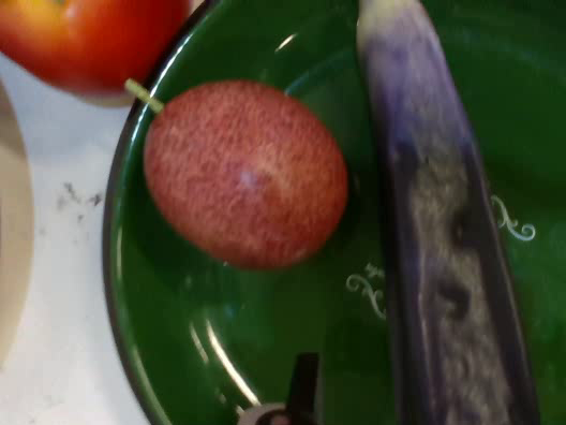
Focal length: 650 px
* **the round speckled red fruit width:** 6.6 cm
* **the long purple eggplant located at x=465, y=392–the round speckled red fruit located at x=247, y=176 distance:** 9.1 cm
